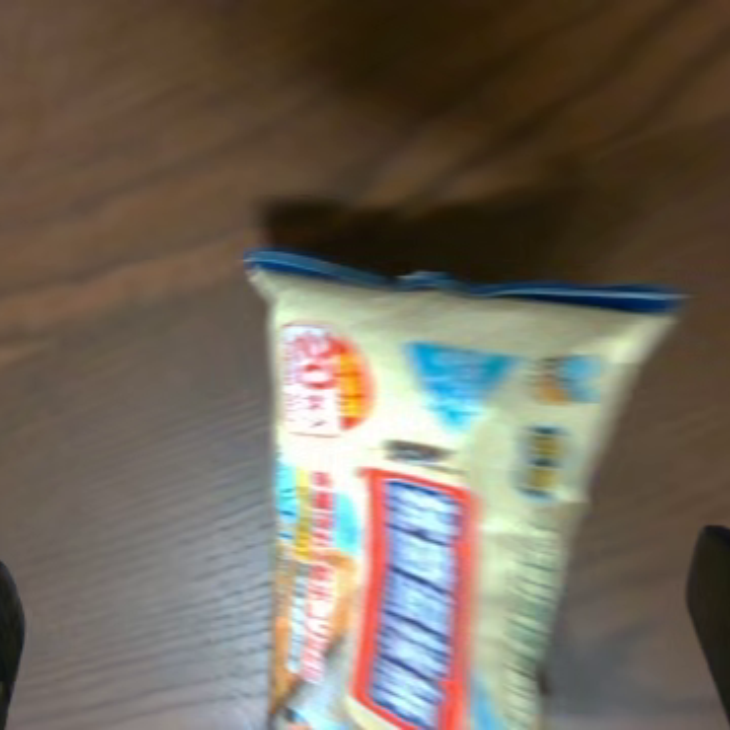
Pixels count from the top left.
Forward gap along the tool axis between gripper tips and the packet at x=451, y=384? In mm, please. Approximately 94 millimetres
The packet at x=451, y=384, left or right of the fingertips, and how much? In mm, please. Right: 32 millimetres
